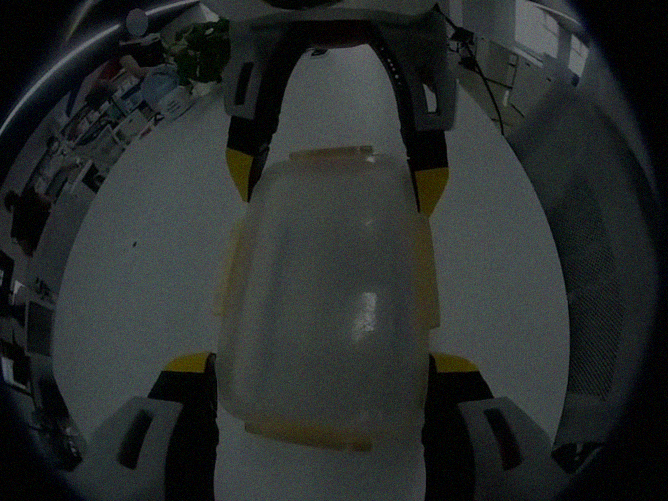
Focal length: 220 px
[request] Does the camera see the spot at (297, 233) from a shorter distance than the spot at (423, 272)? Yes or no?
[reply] no
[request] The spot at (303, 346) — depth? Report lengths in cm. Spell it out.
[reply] thirteen centimetres
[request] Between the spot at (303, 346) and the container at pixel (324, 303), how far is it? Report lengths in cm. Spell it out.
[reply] three centimetres
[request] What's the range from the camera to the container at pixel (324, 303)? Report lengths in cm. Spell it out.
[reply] fourteen centimetres
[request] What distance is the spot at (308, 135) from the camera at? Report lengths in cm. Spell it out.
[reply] twenty-eight centimetres
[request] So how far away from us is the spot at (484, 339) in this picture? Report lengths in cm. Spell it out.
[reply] fourteen centimetres
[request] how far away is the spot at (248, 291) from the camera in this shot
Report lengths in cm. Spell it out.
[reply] fifteen centimetres
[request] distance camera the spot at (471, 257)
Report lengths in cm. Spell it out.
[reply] seventeen centimetres
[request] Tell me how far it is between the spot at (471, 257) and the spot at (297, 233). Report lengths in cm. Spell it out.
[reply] fifteen centimetres
